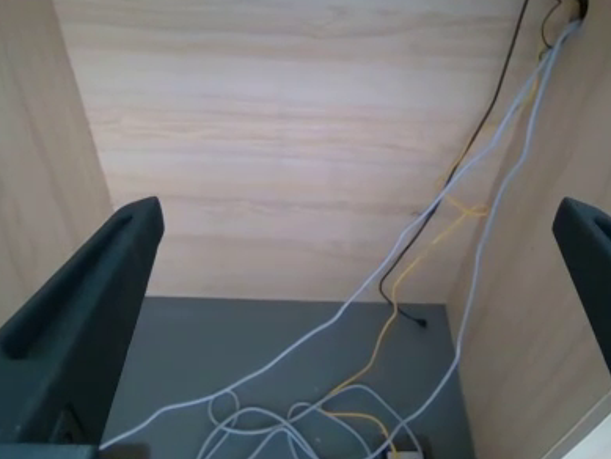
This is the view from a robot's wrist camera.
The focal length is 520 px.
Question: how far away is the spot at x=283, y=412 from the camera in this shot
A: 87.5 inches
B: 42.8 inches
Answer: B

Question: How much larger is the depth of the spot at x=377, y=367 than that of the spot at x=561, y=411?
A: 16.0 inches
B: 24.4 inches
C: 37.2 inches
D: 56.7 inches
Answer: A

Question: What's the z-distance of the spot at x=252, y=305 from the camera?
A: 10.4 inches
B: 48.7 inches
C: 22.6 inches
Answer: B

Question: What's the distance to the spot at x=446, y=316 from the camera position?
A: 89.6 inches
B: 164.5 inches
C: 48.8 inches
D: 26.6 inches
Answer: C

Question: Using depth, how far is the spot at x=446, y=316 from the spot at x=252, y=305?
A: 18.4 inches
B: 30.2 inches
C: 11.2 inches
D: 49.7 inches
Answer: A

